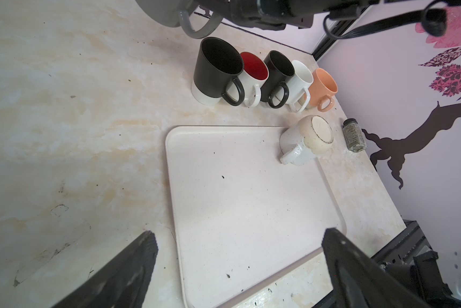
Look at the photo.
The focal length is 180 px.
Prompt: To separate the speckled mug at (307, 138) from the gripper, is it good advice to move the speckled mug at (307, 138) toward the camera image's right?
Response: yes

Prompt: If a line-scan sensor read this frame column by column starting from the right edge, which would it capture first, the black-and-white mug at (215, 72) or the speckled mug at (307, 138)?
Response: the speckled mug

